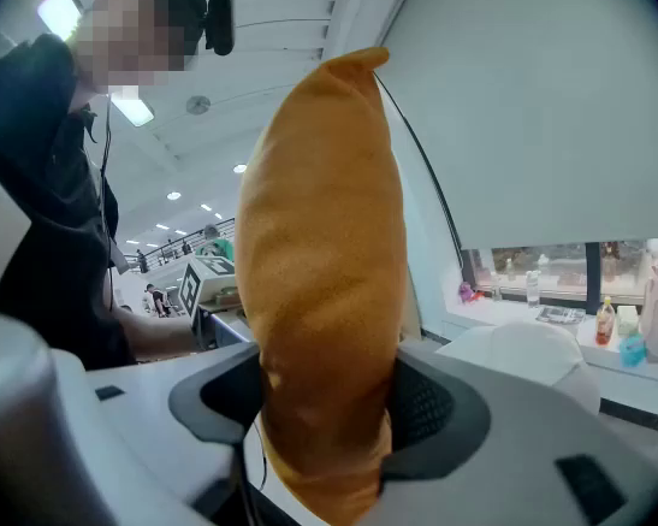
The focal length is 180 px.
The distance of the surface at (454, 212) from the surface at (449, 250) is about 30.1 centimetres.
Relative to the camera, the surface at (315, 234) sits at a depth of 7.9 centimetres.
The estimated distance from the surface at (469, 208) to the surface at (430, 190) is 33.5 centimetres.
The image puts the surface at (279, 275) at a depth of 8.0 centimetres.
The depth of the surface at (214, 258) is 23.2 centimetres.
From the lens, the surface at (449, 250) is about 127.5 centimetres away.
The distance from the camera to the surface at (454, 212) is 120.1 centimetres.
